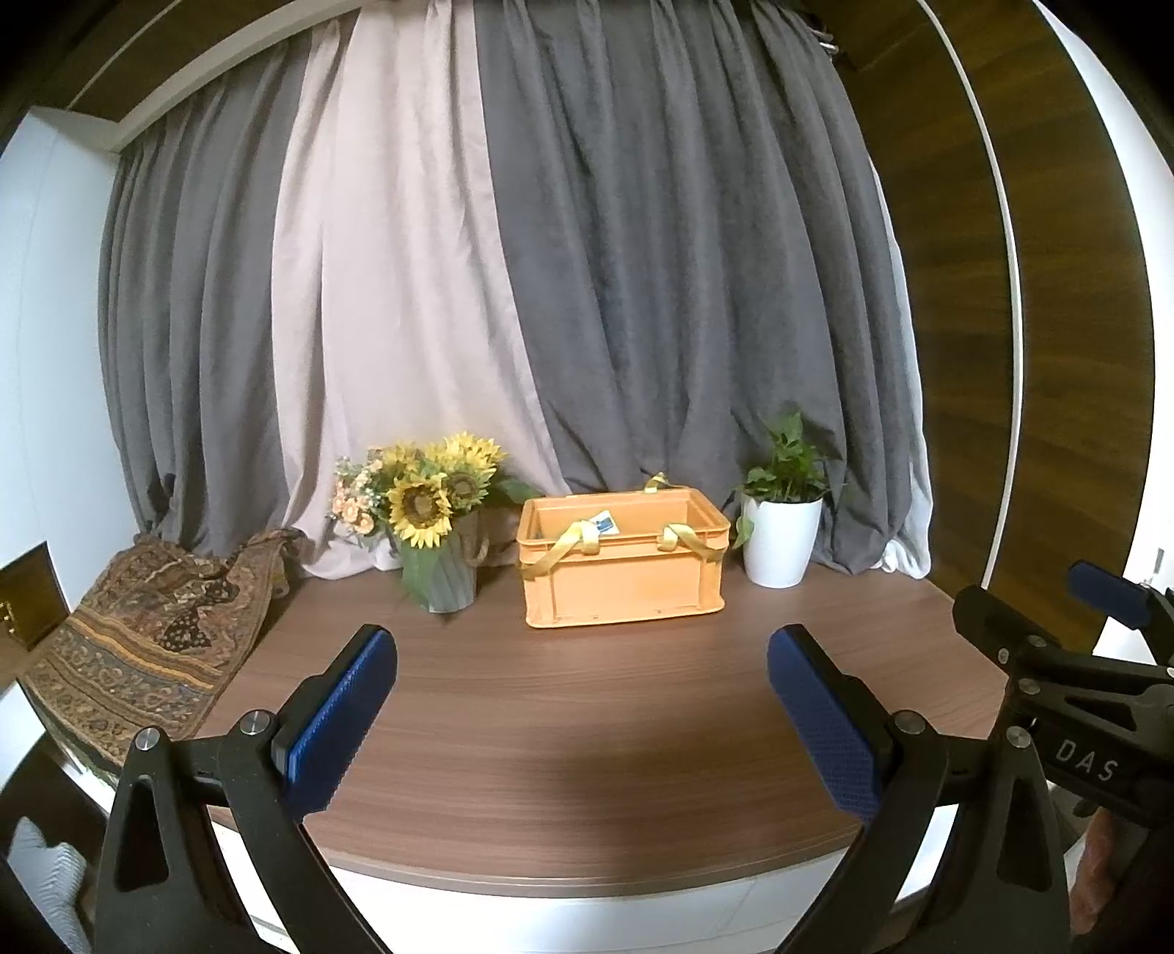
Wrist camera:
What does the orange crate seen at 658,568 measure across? 10.8 inches.
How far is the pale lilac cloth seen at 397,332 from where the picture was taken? 26.2 inches.
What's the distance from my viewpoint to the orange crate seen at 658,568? 23.8 inches.
